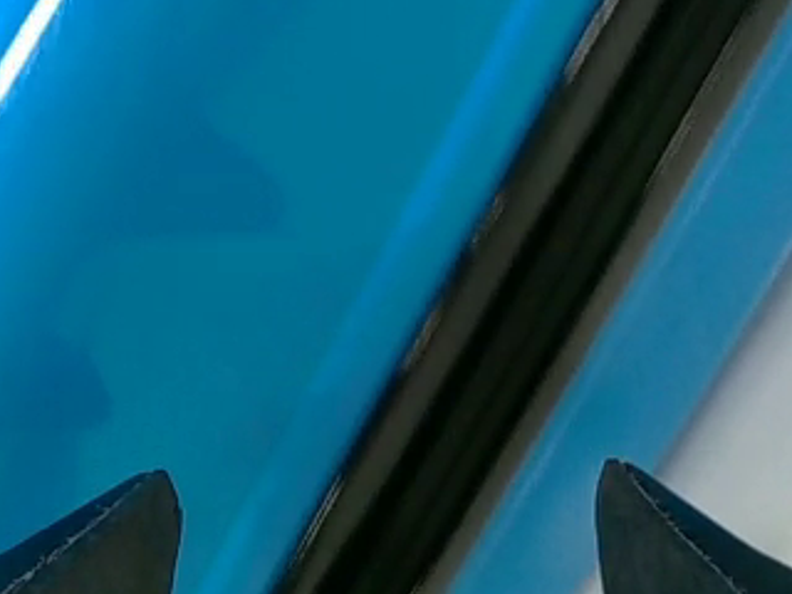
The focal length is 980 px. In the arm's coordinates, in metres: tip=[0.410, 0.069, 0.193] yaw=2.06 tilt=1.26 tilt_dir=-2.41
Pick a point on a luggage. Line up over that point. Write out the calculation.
Luggage: at (122, 204)
Where the gripper would land: (768, 561)
Error right in the picture ≈ -0.017 m
Error up in the picture ≈ 0.038 m
Picture right, in the arm's axes = (cos(yaw), sin(yaw)) = (cos(2.06), sin(2.06)) = (-0.470, 0.883)
Picture up, in the arm's axes = (-sin(yaw), cos(yaw)) = (-0.883, -0.470)
Move = error right · picture right + error up · picture up = -0.017 · (-0.470, 0.883) + 0.038 · (-0.883, -0.470) = (-0.026, -0.033) m
Target = tip + move = (0.410, 0.069) + (-0.026, -0.033) = (0.384, 0.036) m
Length of the move = √((-0.026)² + (-0.033)²) = 0.042 m
Lined up to begin with (within 0.02 m)? 0.042 ≥ 0.02, so no
